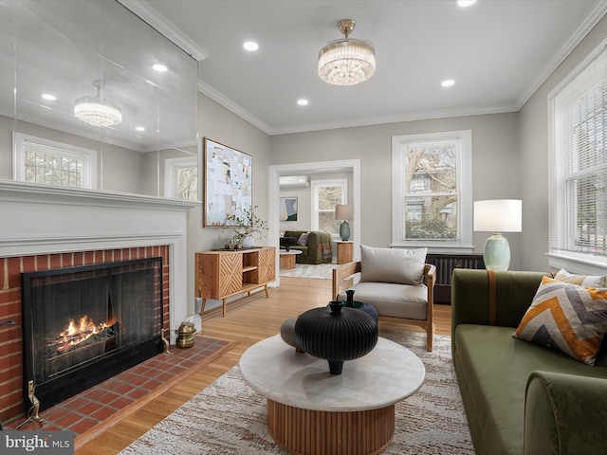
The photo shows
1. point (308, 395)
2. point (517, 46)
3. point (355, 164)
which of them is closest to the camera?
point (308, 395)

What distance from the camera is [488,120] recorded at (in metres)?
4.25

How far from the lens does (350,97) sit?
3.95 m

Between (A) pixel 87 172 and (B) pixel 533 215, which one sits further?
(B) pixel 533 215

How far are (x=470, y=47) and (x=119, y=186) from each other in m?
3.22

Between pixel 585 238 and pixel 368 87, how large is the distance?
262cm

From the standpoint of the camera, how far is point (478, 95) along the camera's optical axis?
387 centimetres

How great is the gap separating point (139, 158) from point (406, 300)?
2.41m

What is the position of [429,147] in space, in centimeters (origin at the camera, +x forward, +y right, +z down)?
(457, 186, -118)

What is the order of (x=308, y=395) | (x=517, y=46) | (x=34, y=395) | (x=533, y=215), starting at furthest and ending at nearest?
(x=533, y=215) > (x=517, y=46) > (x=34, y=395) > (x=308, y=395)

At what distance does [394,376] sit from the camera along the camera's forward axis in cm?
144

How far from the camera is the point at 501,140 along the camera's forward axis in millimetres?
4199

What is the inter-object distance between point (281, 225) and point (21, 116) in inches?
314

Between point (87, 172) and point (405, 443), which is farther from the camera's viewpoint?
point (87, 172)

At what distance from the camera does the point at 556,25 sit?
2512mm

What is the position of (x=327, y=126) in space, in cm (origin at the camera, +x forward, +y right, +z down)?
(495, 39, -162)

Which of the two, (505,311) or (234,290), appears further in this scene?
(234,290)

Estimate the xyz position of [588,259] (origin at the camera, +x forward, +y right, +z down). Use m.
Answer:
(2.51, 2.32, 0.26)

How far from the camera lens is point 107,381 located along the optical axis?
2.05 meters

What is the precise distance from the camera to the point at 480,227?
3285 millimetres

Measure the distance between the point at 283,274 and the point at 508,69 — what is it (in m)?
5.05

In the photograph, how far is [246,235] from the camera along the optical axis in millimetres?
4211

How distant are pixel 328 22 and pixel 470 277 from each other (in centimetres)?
221
